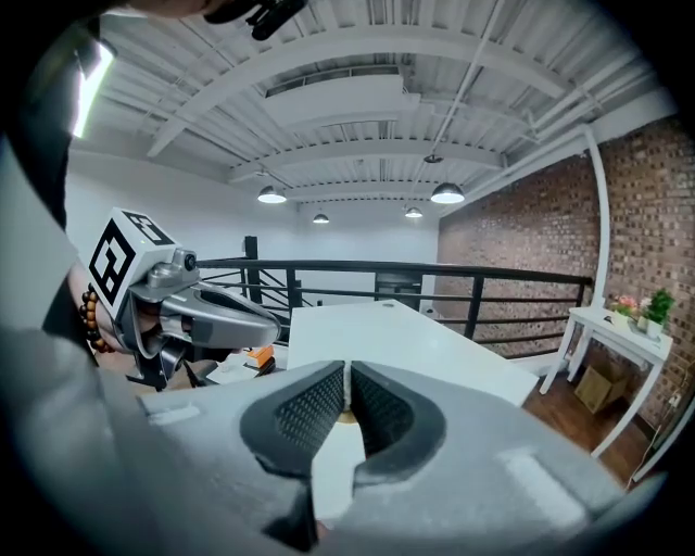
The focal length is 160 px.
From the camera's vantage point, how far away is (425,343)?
510 millimetres

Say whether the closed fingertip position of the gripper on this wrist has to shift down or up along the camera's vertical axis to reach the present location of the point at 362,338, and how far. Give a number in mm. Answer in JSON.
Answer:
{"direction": "down", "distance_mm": 162}

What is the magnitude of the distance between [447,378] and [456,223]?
5528 millimetres

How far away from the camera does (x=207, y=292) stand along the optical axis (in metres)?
0.143

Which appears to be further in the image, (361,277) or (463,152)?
(361,277)

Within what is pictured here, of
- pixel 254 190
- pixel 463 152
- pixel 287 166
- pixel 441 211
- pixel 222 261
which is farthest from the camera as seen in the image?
pixel 441 211

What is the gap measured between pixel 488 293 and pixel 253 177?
6246 mm

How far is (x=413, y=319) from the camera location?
711 millimetres

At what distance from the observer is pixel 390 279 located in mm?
6108

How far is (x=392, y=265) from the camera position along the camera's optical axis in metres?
1.097

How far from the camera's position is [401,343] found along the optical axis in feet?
1.705

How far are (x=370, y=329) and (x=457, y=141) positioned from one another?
349.7 centimetres

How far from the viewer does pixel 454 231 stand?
15.125ft

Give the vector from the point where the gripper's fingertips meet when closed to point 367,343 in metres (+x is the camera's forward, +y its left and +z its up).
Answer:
(0.418, -0.074, -0.168)

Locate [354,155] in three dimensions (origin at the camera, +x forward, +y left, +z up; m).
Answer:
(2.499, -0.122, 2.153)

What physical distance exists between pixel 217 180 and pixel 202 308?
4.302 metres

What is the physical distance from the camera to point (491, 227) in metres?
2.749

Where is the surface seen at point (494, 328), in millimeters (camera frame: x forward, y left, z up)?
(2552, -2943, -1017)

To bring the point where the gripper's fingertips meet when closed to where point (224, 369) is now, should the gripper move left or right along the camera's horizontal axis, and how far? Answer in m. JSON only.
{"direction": "left", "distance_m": 0.700}

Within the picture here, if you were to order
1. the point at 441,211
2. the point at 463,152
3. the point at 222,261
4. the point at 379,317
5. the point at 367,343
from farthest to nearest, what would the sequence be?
1. the point at 441,211
2. the point at 463,152
3. the point at 222,261
4. the point at 379,317
5. the point at 367,343

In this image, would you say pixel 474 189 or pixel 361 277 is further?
pixel 361 277

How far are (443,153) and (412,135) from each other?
2.091ft

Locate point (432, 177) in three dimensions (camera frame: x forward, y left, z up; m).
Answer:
(3.699, -2.278, 2.686)

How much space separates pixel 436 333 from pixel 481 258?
3.832 metres

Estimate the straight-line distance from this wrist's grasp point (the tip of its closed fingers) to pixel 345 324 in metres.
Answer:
0.584

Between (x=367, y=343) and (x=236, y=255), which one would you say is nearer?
(x=367, y=343)

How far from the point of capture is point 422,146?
2.228 meters
